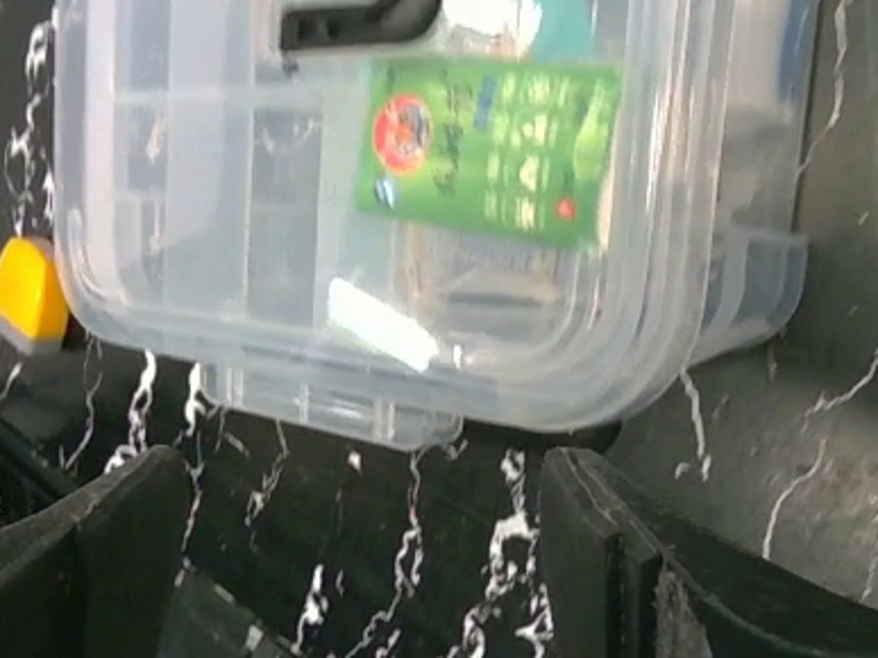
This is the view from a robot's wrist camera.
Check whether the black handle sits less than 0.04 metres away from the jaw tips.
No.
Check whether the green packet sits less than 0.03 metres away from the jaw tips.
No.
